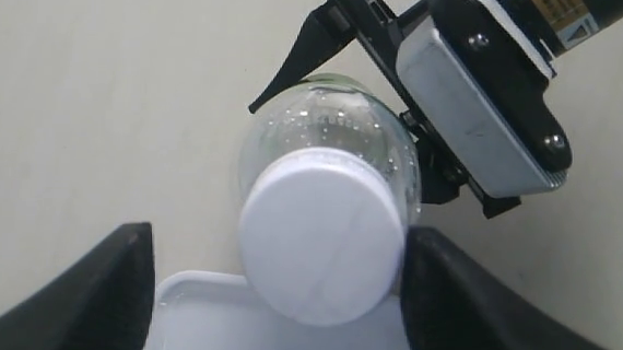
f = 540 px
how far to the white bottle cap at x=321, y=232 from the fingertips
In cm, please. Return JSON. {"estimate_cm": 1.5}
